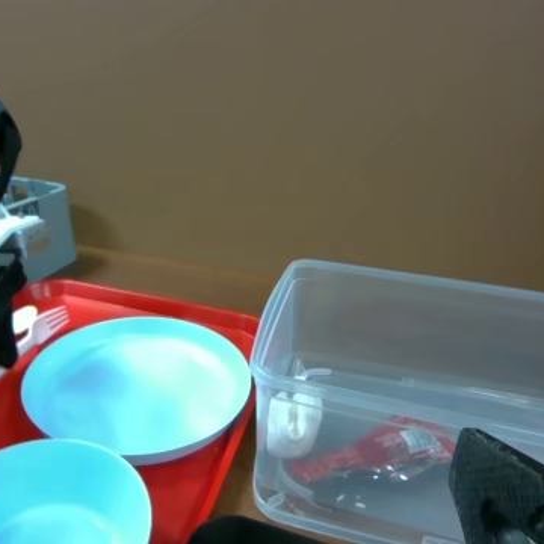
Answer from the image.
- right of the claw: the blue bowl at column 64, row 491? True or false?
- false
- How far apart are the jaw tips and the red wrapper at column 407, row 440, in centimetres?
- ~22.5 centimetres
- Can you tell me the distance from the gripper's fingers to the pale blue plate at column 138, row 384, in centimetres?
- ~33.4 centimetres
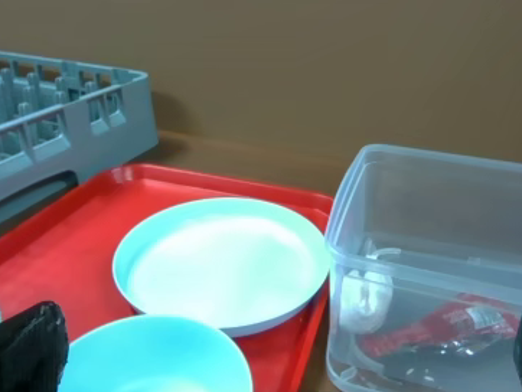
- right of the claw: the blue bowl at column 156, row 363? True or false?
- false
